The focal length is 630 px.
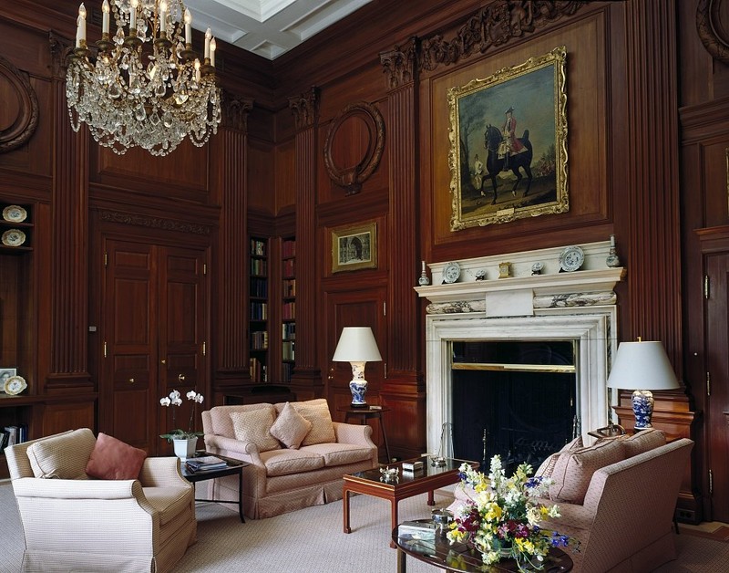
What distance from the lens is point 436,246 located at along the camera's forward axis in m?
6.52

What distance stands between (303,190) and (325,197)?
367 mm

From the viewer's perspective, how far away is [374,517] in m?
4.79

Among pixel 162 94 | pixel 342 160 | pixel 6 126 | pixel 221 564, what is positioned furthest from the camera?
pixel 342 160

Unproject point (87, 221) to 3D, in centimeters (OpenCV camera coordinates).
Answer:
(-294, -69, 674)

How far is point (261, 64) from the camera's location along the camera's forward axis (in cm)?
821

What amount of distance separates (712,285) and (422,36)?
150 inches

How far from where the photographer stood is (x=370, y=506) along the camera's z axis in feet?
16.8

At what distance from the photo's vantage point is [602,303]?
17.1 ft

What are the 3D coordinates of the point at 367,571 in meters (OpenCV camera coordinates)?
(0.02, 1.66, 3.70)

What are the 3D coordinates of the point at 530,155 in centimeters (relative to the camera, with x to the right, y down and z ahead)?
(151, -119, 576)

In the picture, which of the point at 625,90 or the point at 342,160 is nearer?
the point at 625,90

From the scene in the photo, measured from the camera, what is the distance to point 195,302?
301 inches

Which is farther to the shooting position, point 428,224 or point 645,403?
point 428,224

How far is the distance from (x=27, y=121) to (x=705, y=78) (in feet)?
20.1

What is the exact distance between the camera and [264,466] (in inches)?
192

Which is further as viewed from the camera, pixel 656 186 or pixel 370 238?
pixel 370 238

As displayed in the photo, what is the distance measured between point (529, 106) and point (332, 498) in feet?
12.7

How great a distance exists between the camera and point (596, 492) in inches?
119

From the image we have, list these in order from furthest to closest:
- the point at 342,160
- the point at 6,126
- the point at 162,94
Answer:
the point at 342,160 > the point at 6,126 > the point at 162,94

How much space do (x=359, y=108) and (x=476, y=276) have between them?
8.62 feet

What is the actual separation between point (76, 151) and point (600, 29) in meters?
5.23

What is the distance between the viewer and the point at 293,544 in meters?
4.19
